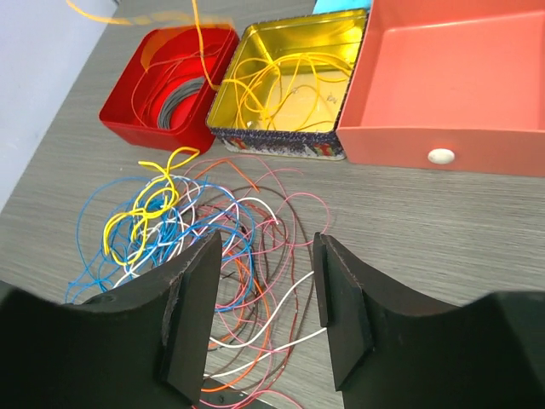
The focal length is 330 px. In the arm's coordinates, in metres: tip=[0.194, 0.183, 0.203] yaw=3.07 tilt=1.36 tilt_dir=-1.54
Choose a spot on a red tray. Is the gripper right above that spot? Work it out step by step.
Red tray: pixel (188, 131)
Spot straight below the gripper: (356, 309)
Offset right in the picture ≈ -0.178 m
Offset up in the picture ≈ 0.221 m
Picture right, in the arm's axes = (cos(yaw), sin(yaw)) = (cos(3.07), sin(3.07)) = (-0.997, 0.072)
Picture up, in the arm's axes = (-sin(yaw), cos(yaw)) = (-0.072, -0.997)
Move = offset right * picture right + offset up * picture up = -0.178 * (-0.997, 0.072) + 0.221 * (-0.072, -0.997) = (0.162, -0.233) m
Target = tip + move = (0.194, 0.183) + (0.162, -0.233) = (0.356, -0.050) m
Length of the move = sqrt(0.162^2 + (-0.233)^2) = 0.284 m
Lined up (within 0.02 m)? 0.284 >= 0.02, so no
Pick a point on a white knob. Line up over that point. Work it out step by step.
White knob: pixel (439, 157)
Spot straight below the gripper: (356, 309)
Offset right in the picture ≈ 0.094 m
Offset up in the picture ≈ 0.117 m
Picture right, in the arm's axes = (cos(yaw), sin(yaw)) = (cos(3.07), sin(3.07)) = (-0.997, 0.072)
Picture up, in the arm's axes = (-sin(yaw), cos(yaw)) = (-0.072, -0.997)
Move = offset right * picture right + offset up * picture up = 0.094 * (-0.997, 0.072) + 0.117 * (-0.072, -0.997) = (-0.102, -0.110) m
Target = tip + move = (0.194, 0.183) + (-0.102, -0.110) = (0.092, 0.073) m
Length of the move = sqrt((-0.102)^2 + (-0.110)^2) = 0.150 m
Lined up before the move (within 0.02 m)? 0.150 >= 0.02, so no
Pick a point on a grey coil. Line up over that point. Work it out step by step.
Grey coil: pixel (190, 87)
Spot straight below the gripper: (356, 309)
Offset right in the picture ≈ -0.217 m
Offset up in the picture ≈ 0.343 m
Picture right, in the arm's axes = (cos(yaw), sin(yaw)) = (cos(3.07), sin(3.07)) = (-0.997, 0.072)
Picture up, in the arm's axes = (-sin(yaw), cos(yaw)) = (-0.072, -0.997)
Move = offset right * picture right + offset up * picture up = -0.217 * (-0.997, 0.072) + 0.343 * (-0.072, -0.997) = (0.192, -0.358) m
Target = tip + move = (0.194, 0.183) + (0.192, -0.358) = (0.386, -0.175) m
Length of the move = sqrt(0.192^2 + (-0.358)^2) = 0.406 m
Lined up before the move (within 0.02 m)? 0.406 >= 0.02, so no
